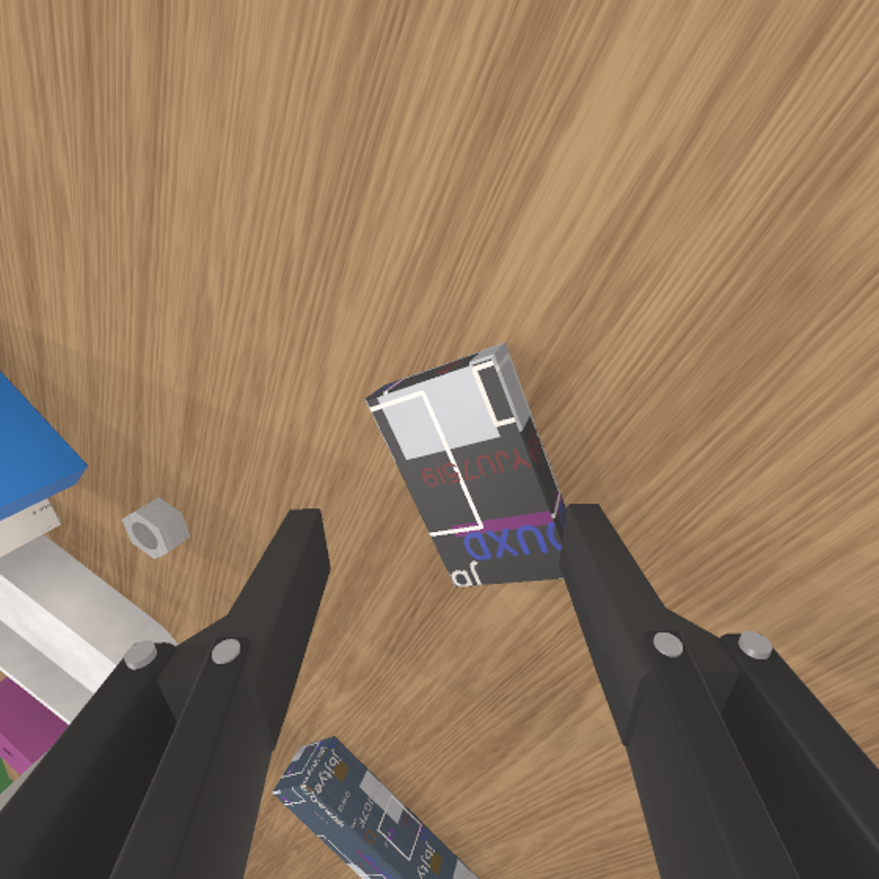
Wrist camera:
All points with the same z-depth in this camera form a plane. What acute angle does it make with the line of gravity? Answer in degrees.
57
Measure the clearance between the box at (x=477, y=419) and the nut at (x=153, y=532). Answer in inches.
5.7
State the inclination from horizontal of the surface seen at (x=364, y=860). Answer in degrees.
0
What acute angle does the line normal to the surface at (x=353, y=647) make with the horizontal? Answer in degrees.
90
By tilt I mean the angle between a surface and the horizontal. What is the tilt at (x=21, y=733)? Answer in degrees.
90
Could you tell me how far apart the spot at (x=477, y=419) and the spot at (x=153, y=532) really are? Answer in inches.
7.9
